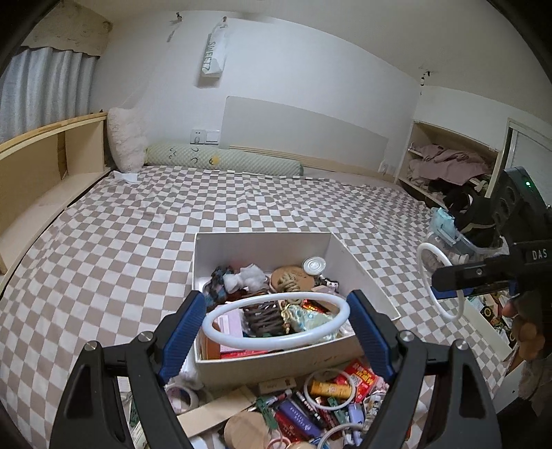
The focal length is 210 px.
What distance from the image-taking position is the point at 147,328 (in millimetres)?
303

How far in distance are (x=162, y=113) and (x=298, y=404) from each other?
1.337m

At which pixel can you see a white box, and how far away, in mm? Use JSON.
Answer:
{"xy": [358, 272], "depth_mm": 394}

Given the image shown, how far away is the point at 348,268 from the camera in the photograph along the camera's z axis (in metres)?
0.424

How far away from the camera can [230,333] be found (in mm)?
324

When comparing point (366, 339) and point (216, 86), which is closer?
point (366, 339)

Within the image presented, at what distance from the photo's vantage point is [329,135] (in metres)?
1.230

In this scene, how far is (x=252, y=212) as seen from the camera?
0.730 meters

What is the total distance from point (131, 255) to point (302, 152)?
1138mm

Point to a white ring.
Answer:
(221, 310)

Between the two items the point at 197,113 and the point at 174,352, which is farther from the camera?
the point at 197,113

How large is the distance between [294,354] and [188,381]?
0.485 ft

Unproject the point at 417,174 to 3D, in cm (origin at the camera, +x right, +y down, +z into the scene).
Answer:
(111.5, -48.5, 131.5)

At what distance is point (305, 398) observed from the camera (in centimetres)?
24.5

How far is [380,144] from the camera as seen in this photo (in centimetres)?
133.5

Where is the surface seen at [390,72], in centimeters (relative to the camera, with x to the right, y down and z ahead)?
(83.6, -118.0, 99.6)

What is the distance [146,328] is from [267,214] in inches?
21.08

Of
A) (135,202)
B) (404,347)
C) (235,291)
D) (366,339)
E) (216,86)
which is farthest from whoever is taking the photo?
(216,86)

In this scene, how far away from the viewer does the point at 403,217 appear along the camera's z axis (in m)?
0.980
